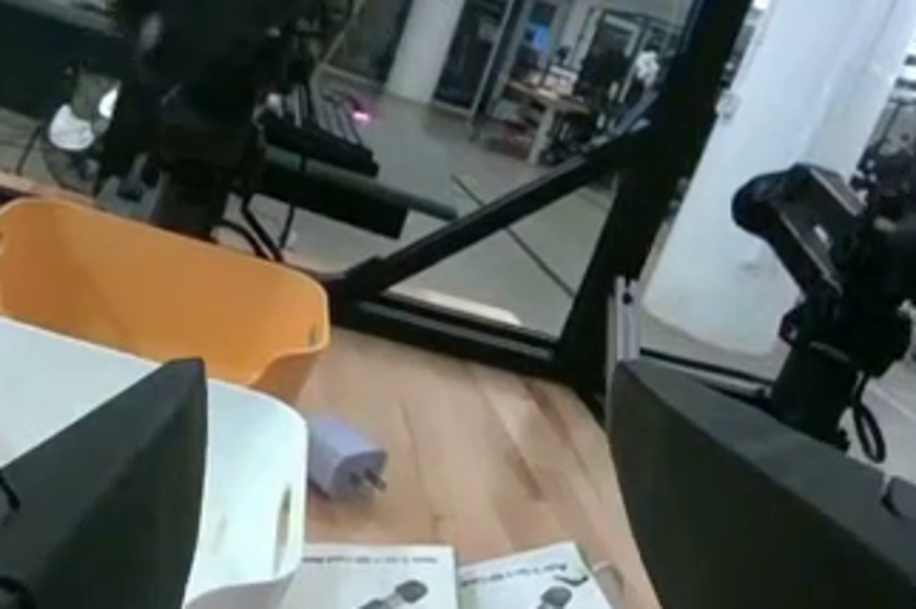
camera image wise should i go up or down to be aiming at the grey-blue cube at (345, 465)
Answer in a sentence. The answer is down.
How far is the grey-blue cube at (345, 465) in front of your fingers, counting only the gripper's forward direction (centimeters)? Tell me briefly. Estimated 35.4 cm.
